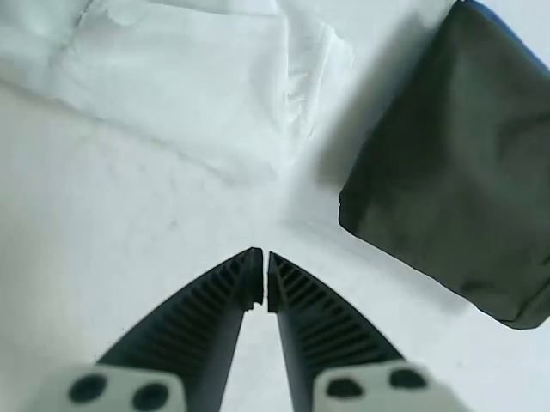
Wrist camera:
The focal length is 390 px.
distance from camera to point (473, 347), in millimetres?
305
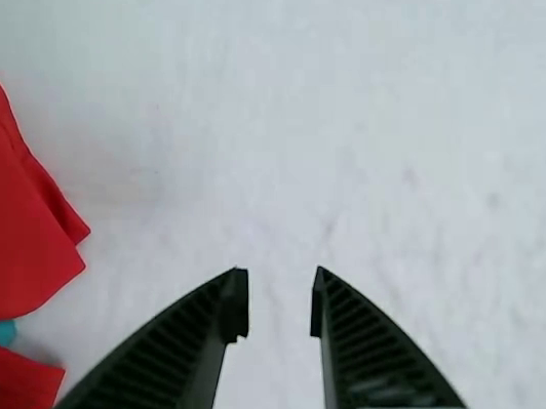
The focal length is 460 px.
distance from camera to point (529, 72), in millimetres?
226
